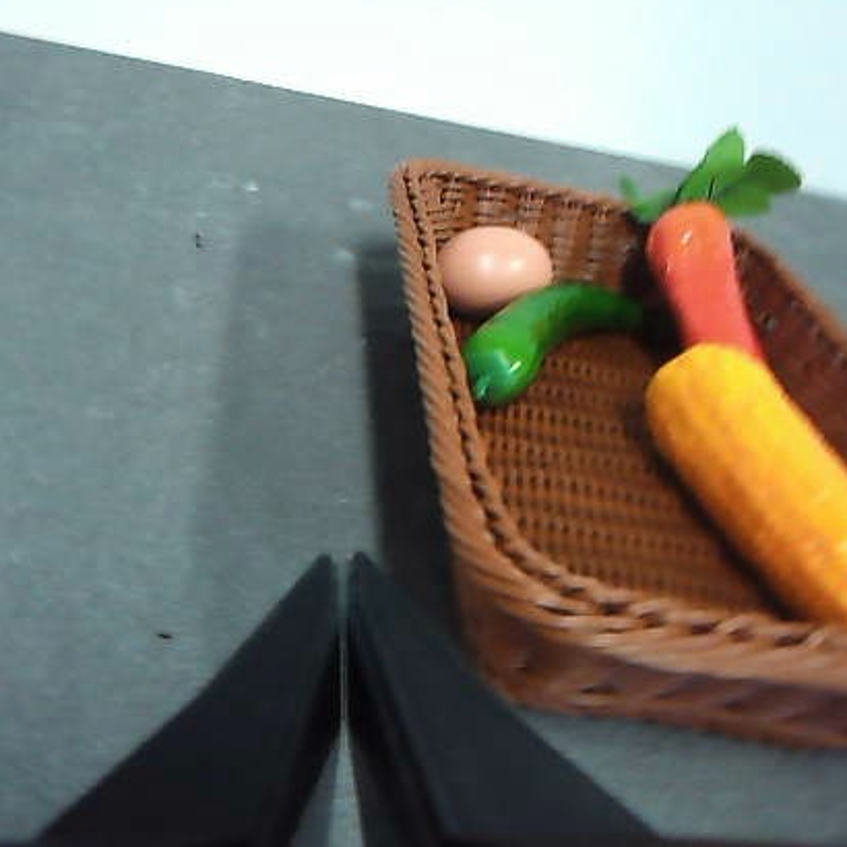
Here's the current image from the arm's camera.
Measured from the fingertips, the brown wicker basket at (556, 629) is 112 mm away.
To line up with the orange-yellow corn at (788, 488), the gripper must shift right.
In the gripper's forward direction, the gap from the tips to the orange-yellow corn at (788, 488) measures 172 mm.
